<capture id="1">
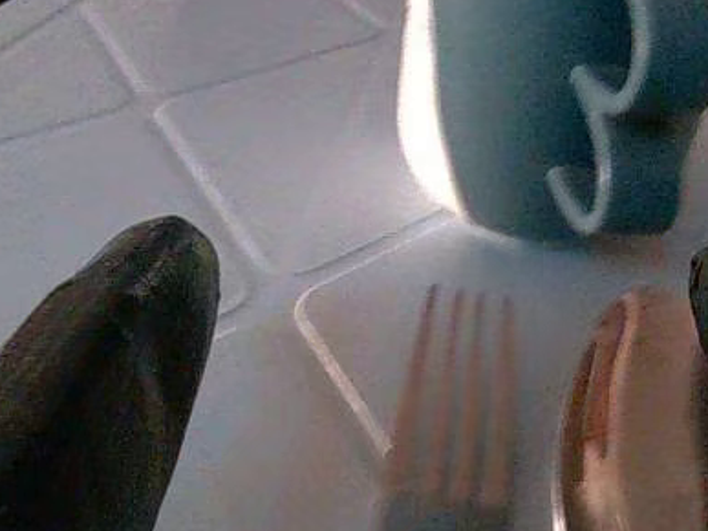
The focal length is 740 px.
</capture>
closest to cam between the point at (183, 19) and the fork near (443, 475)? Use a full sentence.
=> Between the point at (183, 19) and the fork near (443, 475), the lens is nearest to the fork near (443, 475).
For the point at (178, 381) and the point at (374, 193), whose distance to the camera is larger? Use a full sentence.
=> Seen from the camera, of the point at (178, 381) and the point at (374, 193) the further one is the point at (374, 193).
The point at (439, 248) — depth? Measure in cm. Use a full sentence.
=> The distance between the lens and the point at (439, 248) is 17.3 cm.
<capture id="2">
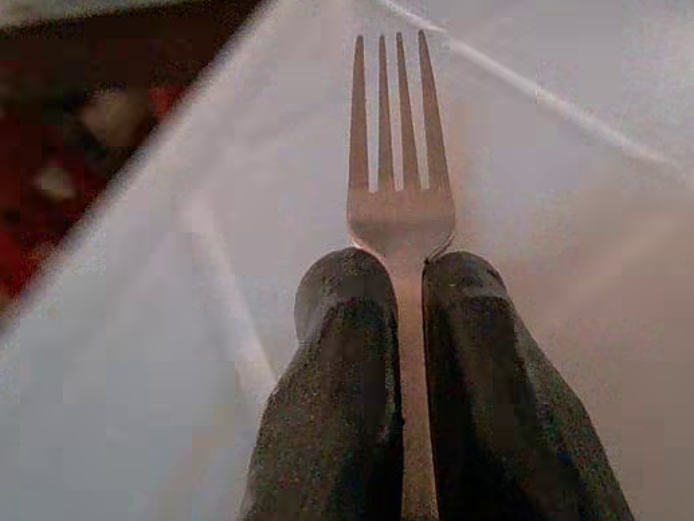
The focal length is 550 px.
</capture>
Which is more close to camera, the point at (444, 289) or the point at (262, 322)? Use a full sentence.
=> Between the point at (262, 322) and the point at (444, 289), the nearer to the camera turns out to be the point at (444, 289).
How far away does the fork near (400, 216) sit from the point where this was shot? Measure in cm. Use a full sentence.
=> In camera coordinates, the fork near (400, 216) has a depth of 11.3 cm.
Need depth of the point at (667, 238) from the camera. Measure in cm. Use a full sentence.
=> The z-distance from the camera to the point at (667, 238) is 10.2 cm.
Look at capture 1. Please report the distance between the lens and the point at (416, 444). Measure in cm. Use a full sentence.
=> The camera is separated from the point at (416, 444) by 12.5 cm.
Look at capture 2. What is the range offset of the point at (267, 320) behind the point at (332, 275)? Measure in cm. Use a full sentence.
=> Compared with the point at (332, 275), the point at (267, 320) is farther from the lens by 2.5 cm.
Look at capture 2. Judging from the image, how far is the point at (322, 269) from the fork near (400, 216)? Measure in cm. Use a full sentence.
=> A straight line from the point at (322, 269) to the fork near (400, 216) would be 2.7 cm long.
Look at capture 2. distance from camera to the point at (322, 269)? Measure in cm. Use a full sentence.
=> The estimated depth of the point at (322, 269) from the camera is 9.3 cm.
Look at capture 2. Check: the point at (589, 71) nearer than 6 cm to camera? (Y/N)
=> N.
